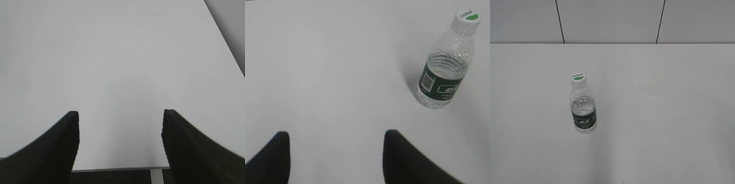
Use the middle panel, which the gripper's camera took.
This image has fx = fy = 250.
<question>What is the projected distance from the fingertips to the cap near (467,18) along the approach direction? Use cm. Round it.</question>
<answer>approximately 24 cm</answer>
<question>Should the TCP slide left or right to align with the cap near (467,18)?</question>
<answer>right</answer>
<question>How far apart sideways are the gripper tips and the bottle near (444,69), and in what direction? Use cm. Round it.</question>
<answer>16 cm right</answer>
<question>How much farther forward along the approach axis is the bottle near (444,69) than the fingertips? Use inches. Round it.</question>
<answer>approximately 10 in</answer>
